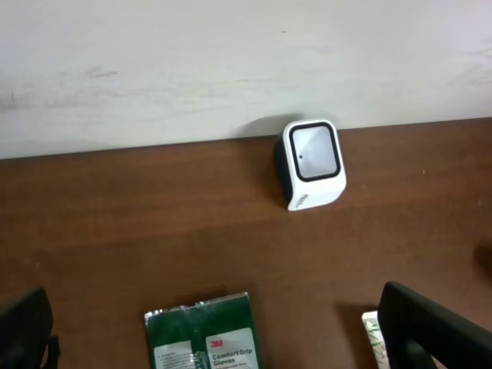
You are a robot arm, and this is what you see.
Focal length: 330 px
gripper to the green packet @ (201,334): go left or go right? Pretty sure it's left.
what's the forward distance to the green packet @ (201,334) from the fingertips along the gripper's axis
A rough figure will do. Still 9 in.
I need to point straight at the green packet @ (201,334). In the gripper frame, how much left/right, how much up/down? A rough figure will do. The gripper should go 1 in to the left and 12 in down.
